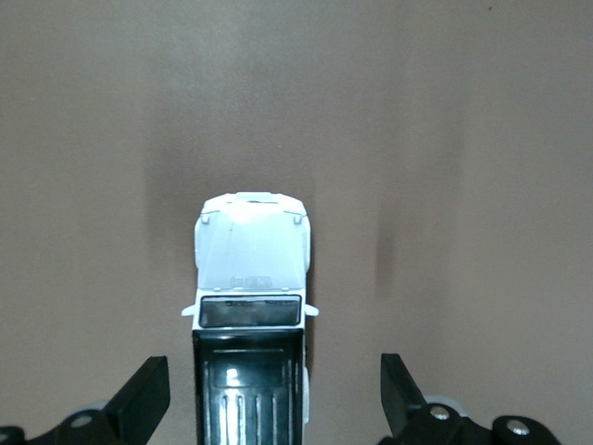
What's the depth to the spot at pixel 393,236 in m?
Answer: 0.186 m
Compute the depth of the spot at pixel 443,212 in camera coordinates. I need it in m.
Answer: 0.185 m
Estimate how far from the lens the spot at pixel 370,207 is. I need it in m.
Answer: 0.183 m
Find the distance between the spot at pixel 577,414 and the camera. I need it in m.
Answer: 0.206 m
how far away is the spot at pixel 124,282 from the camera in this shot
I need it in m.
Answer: 0.181 m
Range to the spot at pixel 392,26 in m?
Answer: 0.171 m
